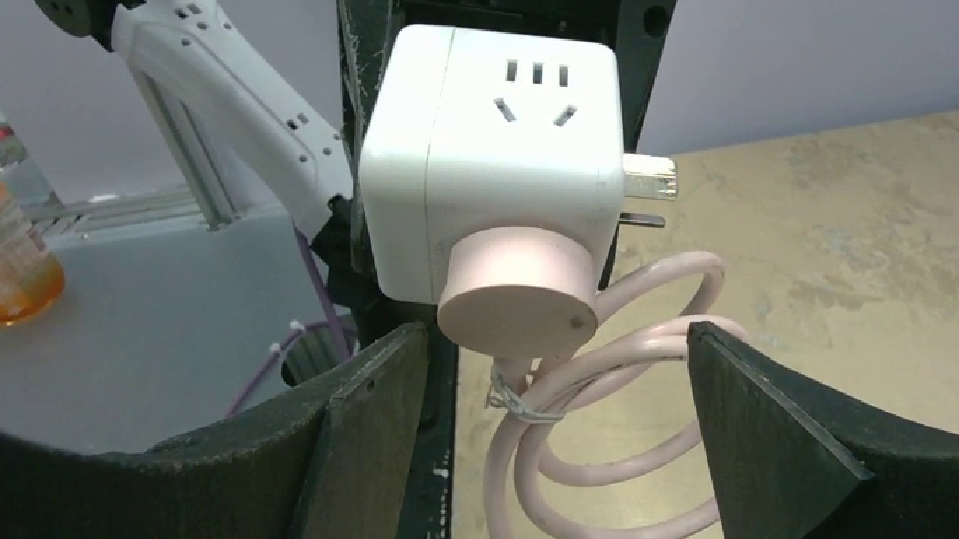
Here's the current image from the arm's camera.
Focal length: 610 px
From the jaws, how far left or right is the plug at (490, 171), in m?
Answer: left: 0.014
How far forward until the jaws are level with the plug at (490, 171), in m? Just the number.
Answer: 0.011
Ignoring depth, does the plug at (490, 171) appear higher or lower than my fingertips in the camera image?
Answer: higher
